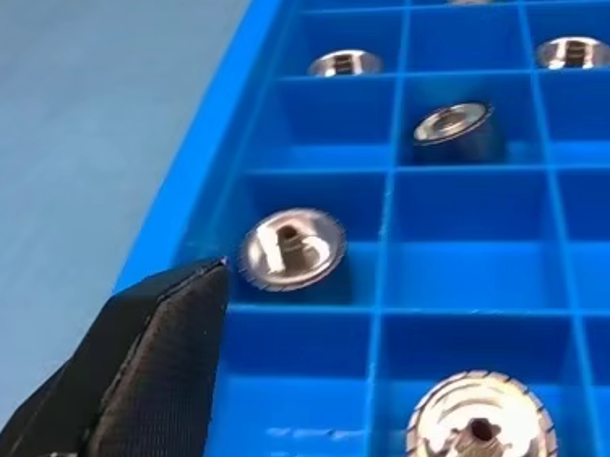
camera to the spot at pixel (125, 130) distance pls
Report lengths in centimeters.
The camera is 31.9 cm from the spot at pixel (125, 130).
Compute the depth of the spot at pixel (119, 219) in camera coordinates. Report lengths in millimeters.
I'd say 276 mm.
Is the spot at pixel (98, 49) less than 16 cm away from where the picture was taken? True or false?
False
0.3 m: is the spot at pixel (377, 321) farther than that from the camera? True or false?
False
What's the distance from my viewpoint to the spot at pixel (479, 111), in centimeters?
23.6 cm, roughly.
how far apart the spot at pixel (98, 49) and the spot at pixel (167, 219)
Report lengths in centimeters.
That's roughly 23.2 cm.
